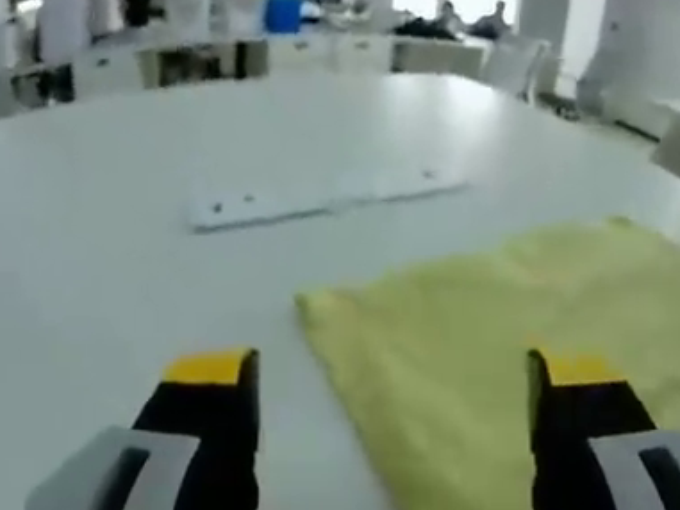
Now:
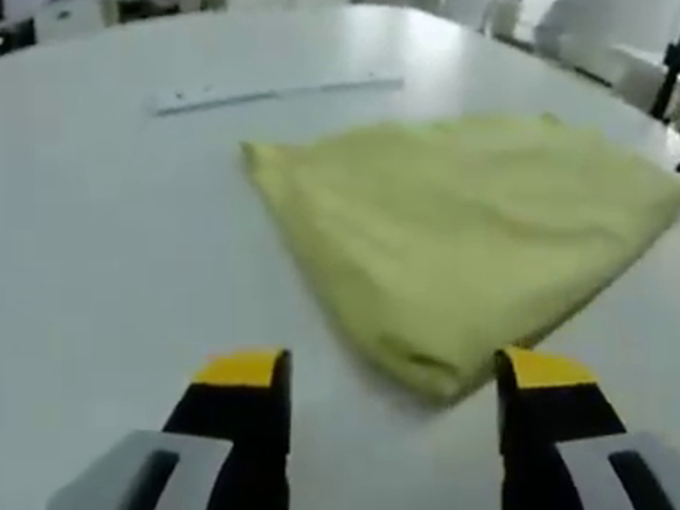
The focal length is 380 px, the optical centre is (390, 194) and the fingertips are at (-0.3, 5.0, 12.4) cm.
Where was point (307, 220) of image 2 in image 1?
[375, 403]
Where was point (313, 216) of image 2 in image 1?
[381, 396]
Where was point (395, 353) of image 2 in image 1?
out of view
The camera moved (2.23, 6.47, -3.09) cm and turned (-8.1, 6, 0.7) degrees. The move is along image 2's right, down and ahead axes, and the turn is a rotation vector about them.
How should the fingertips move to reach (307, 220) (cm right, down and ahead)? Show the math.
In image 1: (375, 403)
Lens distortion: too large to triangulate
Depth ≈ 21.1 cm
Right of the camera = (x − centre x) × depth ÷ focal length = (307 − 390) × 21.1 ÷ 380 = -4.6 cm
Down from the camera = (y − centre y) × depth ÷ focal length = (220 − 194) × 21.1 ÷ 380 = 1.4 cm
Offset = (right, down, depth) − fingertips = (-4.6, 1.4, 21.1) − (-0.3, 5.0, 12.4) = (-4.3, -3.6, 8.7) cm
Between the fingers? no
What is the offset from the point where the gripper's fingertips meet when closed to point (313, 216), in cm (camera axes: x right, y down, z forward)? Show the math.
In image 1: (381, 396)
Lens distortion: too large to triangulate
Depth ≈ 21.5 cm
Right of the camera ≈ -4.5 cm
Down from the camera ≈ 1.3 cm
Offset = (right, down, depth) − fingertips = (-4.5, 1.3, 21.5) − (-0.3, 5.0, 12.4) = (-4.2, -3.7, 9.1) cm
Between the fingers? no
